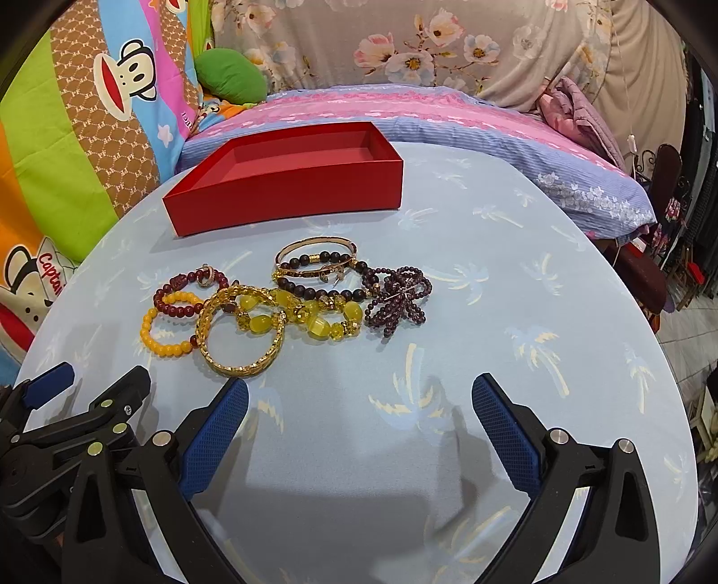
**Question:** The surface at x=228, y=317 vs the surface at x=453, y=488: how much deeper into the scene is the first?
**Answer:** About 2.9 inches

**Question:** Any idea how far the surface at x=505, y=91 is from the surface at x=347, y=164?
**Answer:** About 48.4 inches

**Question:** Identify the one closer to the camera: the surface at x=347, y=164 or the surface at x=273, y=148.
**Answer:** The surface at x=347, y=164

**Question:** please estimate depth for the surface at x=383, y=423
**Answer:** About 4.9 inches

**Question:** Need depth of the surface at x=267, y=174 from the camera.
**Answer:** About 8.5 inches

**Question:** Tell me how far into the scene the surface at x=505, y=91 sits, measured from the camera.
**Answer:** About 33.5 inches

**Question:** Tell me the distance between the surface at x=228, y=317 and the surface at x=383, y=423.
**Answer:** About 4.8 inches

